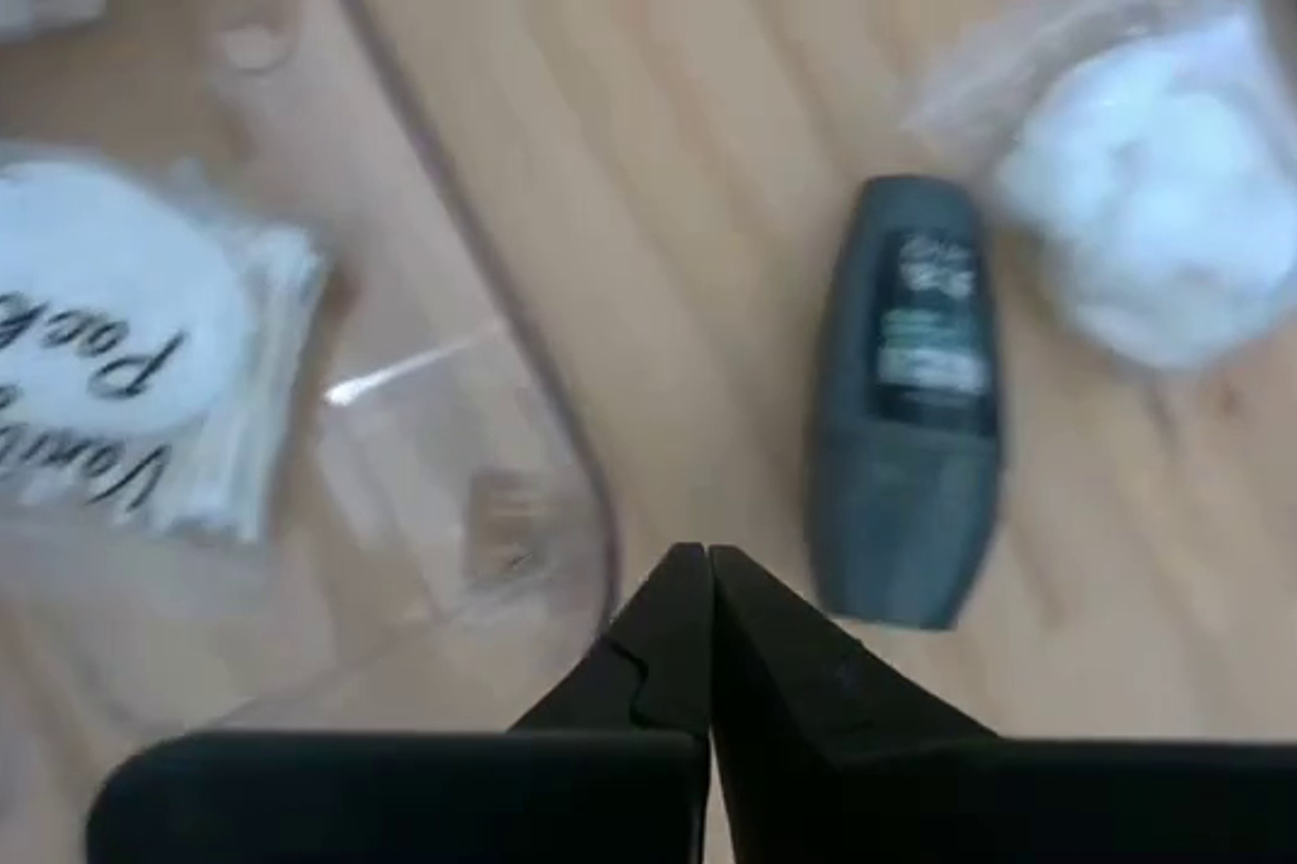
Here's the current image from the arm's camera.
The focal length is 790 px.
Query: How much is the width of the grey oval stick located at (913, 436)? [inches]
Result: About 1.6in.
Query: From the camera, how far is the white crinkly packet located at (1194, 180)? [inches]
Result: About 7.5in.
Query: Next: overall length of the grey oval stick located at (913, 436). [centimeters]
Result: About 10.7cm.
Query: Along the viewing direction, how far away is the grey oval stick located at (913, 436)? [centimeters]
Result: About 17.5cm.
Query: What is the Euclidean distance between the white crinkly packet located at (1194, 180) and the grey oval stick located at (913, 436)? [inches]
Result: About 3.9in.
